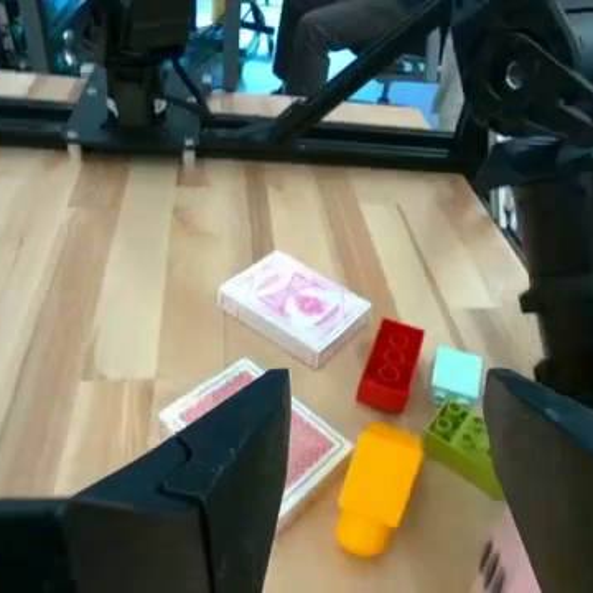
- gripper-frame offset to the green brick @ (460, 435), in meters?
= right by 0.056, down by 0.127, forward by 0.174
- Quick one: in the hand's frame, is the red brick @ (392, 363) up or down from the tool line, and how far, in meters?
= down by 0.102
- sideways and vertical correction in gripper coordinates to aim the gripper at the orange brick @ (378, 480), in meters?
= right by 0.004, down by 0.116
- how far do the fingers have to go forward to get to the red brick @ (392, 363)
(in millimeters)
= 218
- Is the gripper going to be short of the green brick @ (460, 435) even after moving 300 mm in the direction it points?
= no
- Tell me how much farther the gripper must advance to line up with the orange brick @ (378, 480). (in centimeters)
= 11.9
